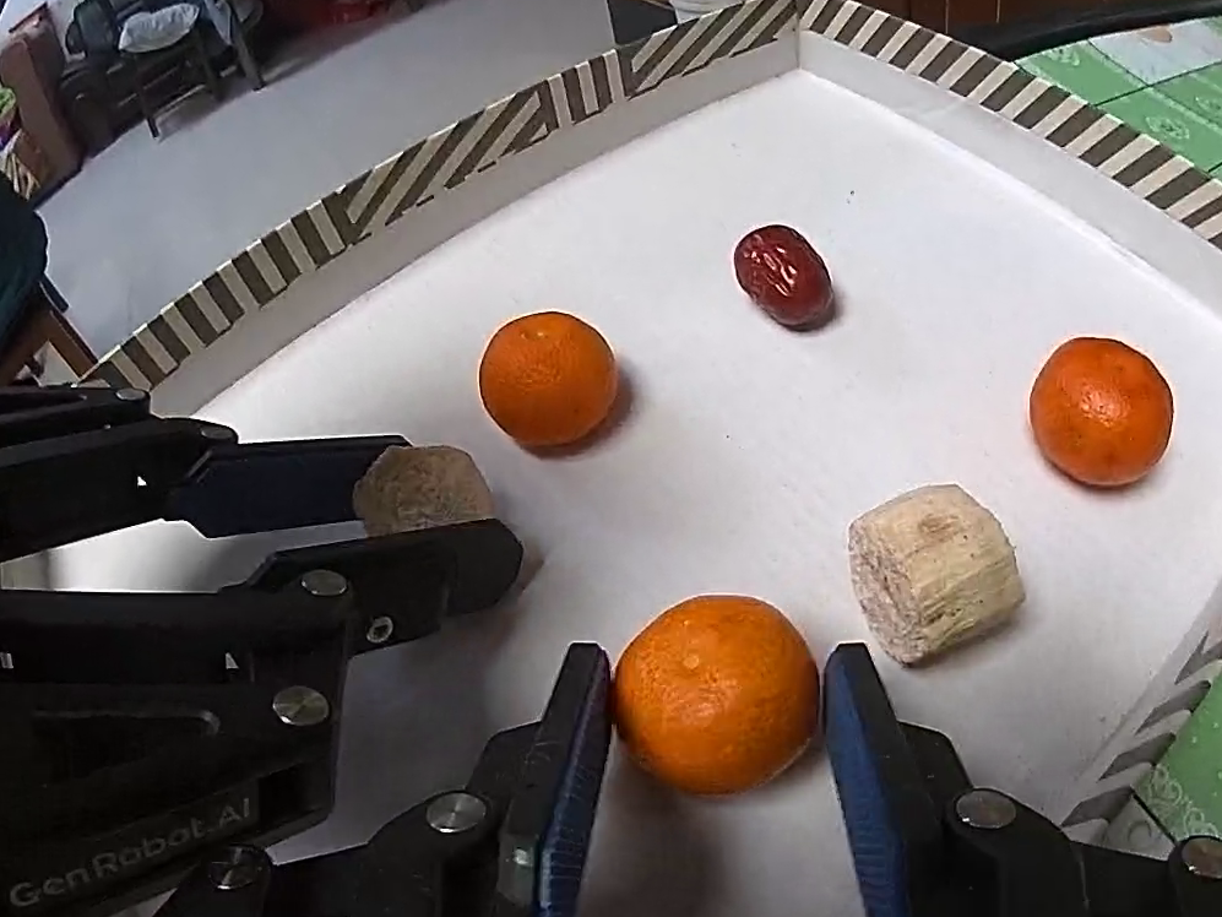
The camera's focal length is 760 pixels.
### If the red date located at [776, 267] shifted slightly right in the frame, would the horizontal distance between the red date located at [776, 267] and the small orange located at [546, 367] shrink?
no

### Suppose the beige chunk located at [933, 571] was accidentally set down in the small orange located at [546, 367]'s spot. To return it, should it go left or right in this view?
right

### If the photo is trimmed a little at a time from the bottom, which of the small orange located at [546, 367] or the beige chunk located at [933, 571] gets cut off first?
the beige chunk

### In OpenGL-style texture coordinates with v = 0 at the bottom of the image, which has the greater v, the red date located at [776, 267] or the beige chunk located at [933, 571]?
the red date

